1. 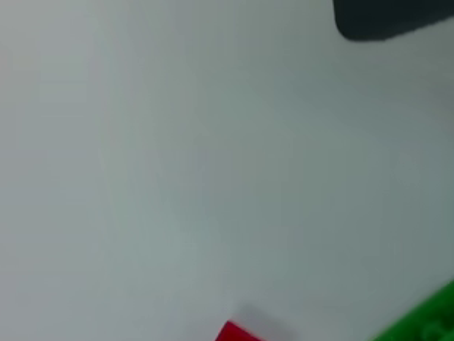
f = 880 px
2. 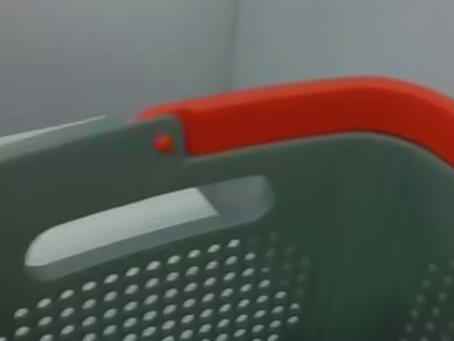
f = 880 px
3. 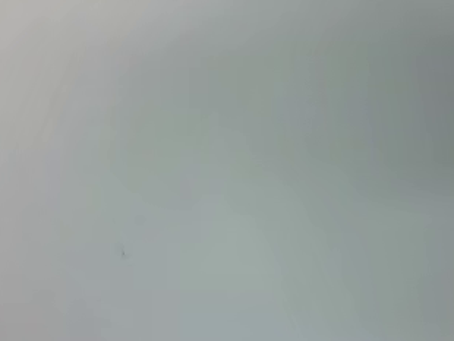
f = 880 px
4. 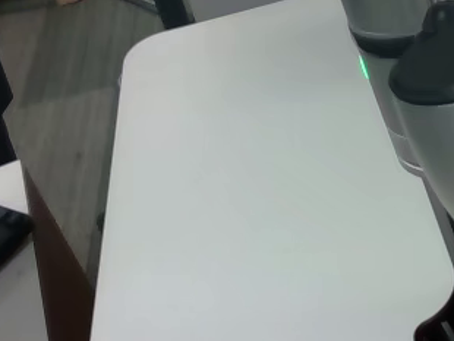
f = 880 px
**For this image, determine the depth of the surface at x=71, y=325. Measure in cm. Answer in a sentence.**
It's about 86.5 centimetres away.

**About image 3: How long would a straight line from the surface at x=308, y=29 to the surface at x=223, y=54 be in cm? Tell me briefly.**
Around 2.6 centimetres, point to point.

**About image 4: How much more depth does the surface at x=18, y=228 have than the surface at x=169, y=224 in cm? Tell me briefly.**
Close to 33.9 centimetres.

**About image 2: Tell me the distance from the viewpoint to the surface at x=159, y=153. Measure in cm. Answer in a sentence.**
It's about 35.9 centimetres away.

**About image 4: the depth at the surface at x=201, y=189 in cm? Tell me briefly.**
Roughly 52.5 centimetres from the viewpoint.

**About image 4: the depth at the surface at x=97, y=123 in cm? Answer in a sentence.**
It's 192.9 centimetres away.

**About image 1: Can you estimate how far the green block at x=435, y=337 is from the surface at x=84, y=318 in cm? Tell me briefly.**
About 8.1 centimetres.

